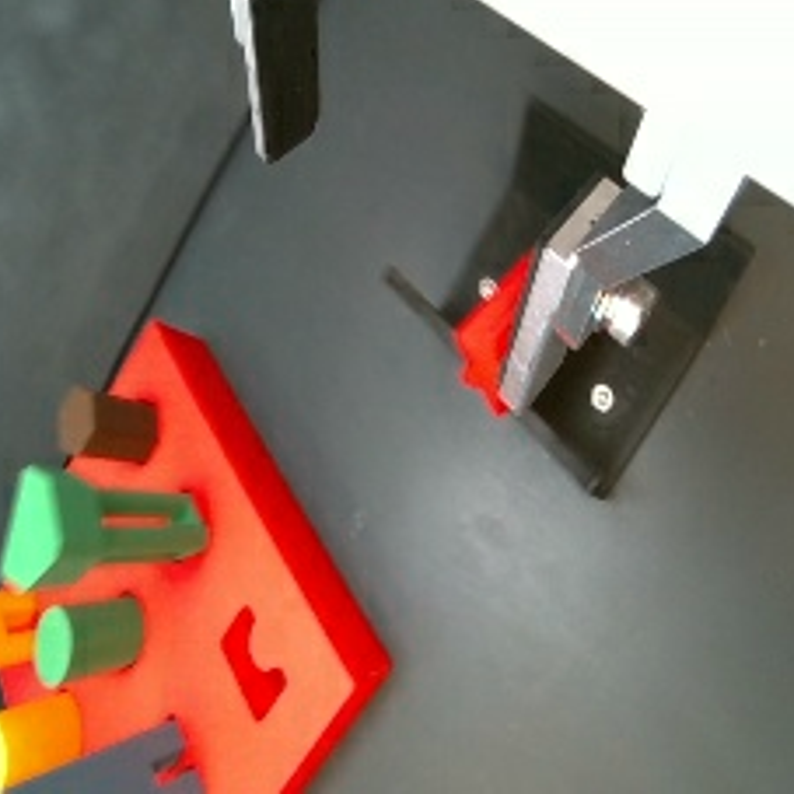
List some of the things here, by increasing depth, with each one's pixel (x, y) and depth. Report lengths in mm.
red plastic part: [484, 341], 236 mm
green plastic peg: [61, 529], 244 mm
red plastic part: [264, 655], 299 mm
green cylinder: [75, 641], 301 mm
brown peg: [99, 424], 324 mm

